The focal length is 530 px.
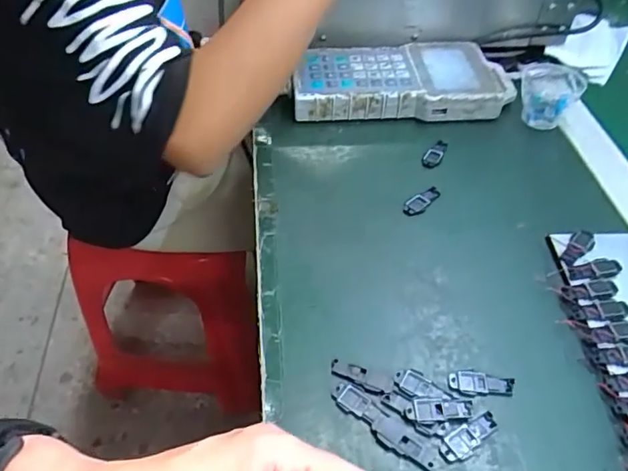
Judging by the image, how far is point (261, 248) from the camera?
412 millimetres

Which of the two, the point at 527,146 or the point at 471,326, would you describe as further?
the point at 527,146

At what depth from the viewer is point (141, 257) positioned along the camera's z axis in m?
0.794

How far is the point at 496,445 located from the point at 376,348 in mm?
91

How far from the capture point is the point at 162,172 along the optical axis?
0.639 meters

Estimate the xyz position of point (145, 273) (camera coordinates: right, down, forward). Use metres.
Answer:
(-0.263, 0.060, 0.833)

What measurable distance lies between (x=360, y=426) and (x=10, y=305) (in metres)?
1.133

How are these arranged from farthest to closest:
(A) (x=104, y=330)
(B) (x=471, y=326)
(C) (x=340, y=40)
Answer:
(A) (x=104, y=330)
(C) (x=340, y=40)
(B) (x=471, y=326)

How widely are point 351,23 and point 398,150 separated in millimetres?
162

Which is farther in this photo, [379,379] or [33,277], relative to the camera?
[33,277]

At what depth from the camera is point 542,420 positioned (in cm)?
32.1

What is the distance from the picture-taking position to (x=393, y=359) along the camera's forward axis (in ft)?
1.134

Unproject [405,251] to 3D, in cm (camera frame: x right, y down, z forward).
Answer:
(7.1, 1.2, 41.1)

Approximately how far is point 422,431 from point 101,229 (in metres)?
0.594

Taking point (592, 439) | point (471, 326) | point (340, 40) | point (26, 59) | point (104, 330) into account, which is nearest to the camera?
point (592, 439)

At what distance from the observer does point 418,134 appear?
0.515 m

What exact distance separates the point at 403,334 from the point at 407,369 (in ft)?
0.090

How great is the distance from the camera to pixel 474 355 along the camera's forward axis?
13.82 inches

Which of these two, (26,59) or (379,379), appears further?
(26,59)

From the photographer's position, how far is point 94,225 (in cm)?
75.7

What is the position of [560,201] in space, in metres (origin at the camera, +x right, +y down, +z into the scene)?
(0.212, -0.029, 0.457)

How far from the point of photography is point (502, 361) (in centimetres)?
34.6

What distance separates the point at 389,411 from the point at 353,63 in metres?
0.357
